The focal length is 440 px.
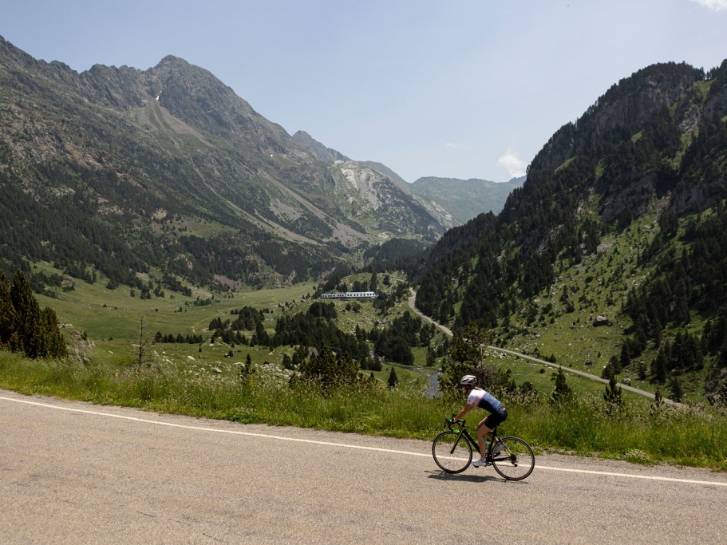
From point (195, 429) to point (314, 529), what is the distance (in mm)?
8668

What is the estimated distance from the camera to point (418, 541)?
7916mm

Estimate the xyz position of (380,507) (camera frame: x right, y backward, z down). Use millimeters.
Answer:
(367, -9338, 4972)

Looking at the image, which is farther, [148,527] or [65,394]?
[65,394]

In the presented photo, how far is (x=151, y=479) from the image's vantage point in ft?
35.9

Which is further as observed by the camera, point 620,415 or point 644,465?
point 620,415

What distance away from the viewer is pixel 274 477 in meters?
11.1

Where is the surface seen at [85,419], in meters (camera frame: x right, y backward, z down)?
(-10.05, -16.42, 5.35)

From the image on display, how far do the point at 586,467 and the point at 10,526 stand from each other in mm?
13428

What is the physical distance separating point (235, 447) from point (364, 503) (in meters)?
5.69

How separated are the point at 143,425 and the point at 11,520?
279 inches

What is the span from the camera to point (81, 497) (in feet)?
32.4

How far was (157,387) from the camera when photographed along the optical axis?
19.8 metres

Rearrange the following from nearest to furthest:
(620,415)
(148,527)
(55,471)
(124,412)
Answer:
(148,527)
(55,471)
(620,415)
(124,412)

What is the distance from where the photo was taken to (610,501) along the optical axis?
964cm

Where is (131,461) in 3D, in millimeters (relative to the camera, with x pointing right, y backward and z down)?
(-6238, -12152, 5112)

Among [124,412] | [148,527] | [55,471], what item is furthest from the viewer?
[124,412]

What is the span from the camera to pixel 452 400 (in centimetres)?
1735

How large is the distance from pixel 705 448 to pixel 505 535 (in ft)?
29.1

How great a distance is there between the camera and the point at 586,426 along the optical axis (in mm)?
14167

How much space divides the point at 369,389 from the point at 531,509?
33.1ft

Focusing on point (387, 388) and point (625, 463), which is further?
point (387, 388)

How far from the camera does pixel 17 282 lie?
174 feet
